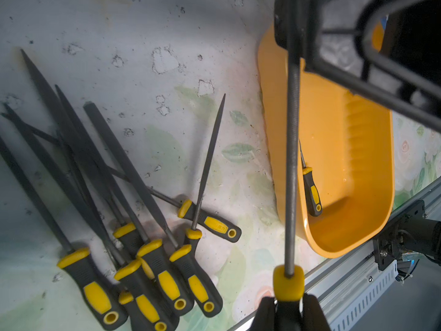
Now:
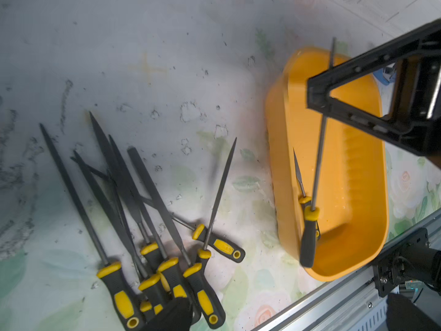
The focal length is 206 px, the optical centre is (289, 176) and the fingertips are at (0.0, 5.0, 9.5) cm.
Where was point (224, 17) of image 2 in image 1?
out of view
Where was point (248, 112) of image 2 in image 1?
[237, 65]
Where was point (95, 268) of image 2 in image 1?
[55, 257]
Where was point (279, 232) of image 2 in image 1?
[278, 208]
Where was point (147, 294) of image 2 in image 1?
[126, 284]
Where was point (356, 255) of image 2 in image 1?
[360, 230]
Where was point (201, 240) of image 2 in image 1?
[189, 218]
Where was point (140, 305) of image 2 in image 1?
[119, 297]
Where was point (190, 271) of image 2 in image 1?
[177, 254]
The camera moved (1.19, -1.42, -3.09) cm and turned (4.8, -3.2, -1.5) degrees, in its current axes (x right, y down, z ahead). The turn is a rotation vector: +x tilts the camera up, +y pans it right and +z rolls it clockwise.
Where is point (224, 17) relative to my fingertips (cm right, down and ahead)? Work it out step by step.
In image 1: out of view, so can't triangulate
Estimated depth ≈ 22.9 cm
Right of the camera ≈ -7.2 cm
Down from the camera ≈ -16.6 cm
From the fingertips = (right, down, depth) - fingertips = (-7.2, -16.6, 22.9) - (0.0, 5.0, 9.5) = (-7.2, -21.6, 13.4) cm
Between the fingers? no
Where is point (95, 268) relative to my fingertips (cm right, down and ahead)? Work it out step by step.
In image 1: (55, 257)
Lens distortion: small
Corrected for the turn = (55, 257) rotated by (-4.8, 3.2, 1.5) degrees = (70, 266)
Shift in x = 70 - 95 = -25 px
Pixels from centre = 70 - 289 = -219 px
Depth = (focal length × move right - pixels from centre × move ahead) / shift = (206 × 1.19 - (-219) × (-3.09)) / (-25) = (245.14 - 676.71) / (-25) = -431.57 / (-25) = 17.3 cm
Right of the camera ≈ -16.3 cm
Down from the camera ≈ 7.2 cm
From the fingertips = (right, down, depth) - fingertips = (-16.3, 7.2, 17.3) - (0.0, 5.0, 9.5) = (-16.3, 2.2, 7.8) cm
Between the fingers? no
